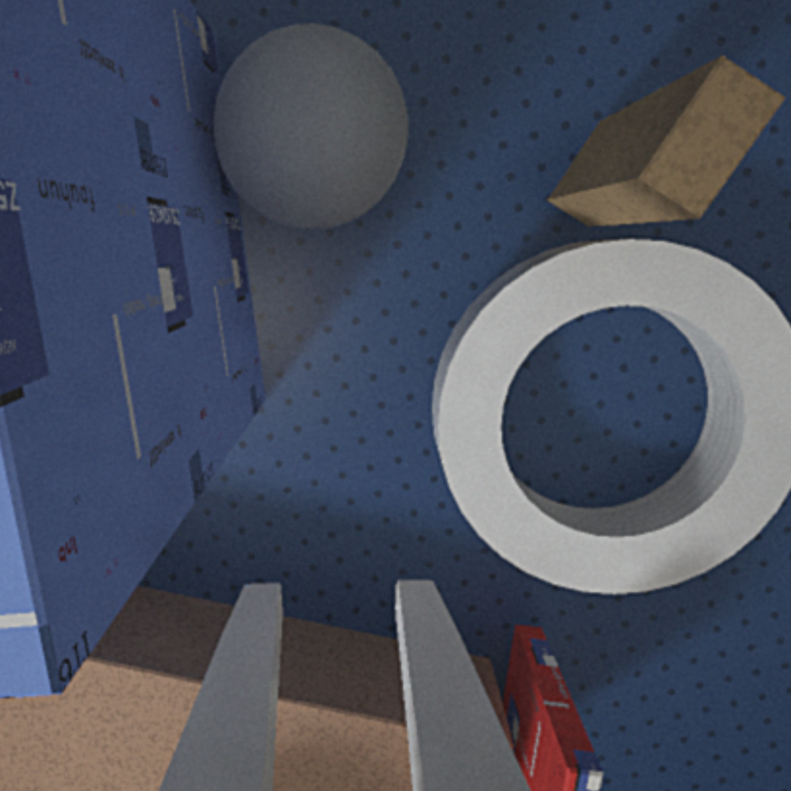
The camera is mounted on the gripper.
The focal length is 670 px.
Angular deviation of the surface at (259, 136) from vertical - 64 degrees
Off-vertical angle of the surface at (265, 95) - 68 degrees
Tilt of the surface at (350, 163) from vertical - 53 degrees
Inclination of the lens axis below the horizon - 77 degrees
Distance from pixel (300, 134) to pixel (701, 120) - 9.2 cm
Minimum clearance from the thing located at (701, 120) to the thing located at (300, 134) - 5.0 cm
